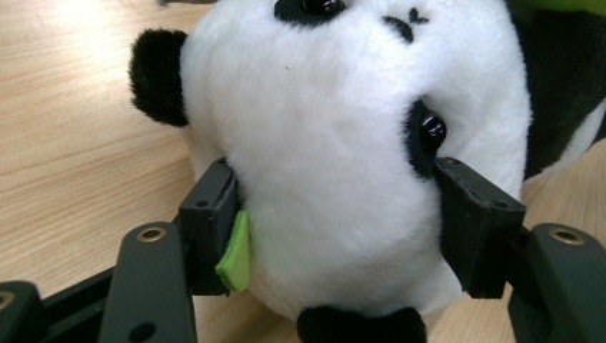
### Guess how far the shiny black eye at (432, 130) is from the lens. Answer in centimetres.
9.2 centimetres.

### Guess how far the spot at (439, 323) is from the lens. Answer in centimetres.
14.1 centimetres.

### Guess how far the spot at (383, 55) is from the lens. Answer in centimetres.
8.3 centimetres.

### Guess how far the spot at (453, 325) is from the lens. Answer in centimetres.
14.2 centimetres.

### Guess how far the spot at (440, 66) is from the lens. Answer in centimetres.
8.7 centimetres.

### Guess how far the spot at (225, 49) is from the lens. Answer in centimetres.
9.7 centimetres.

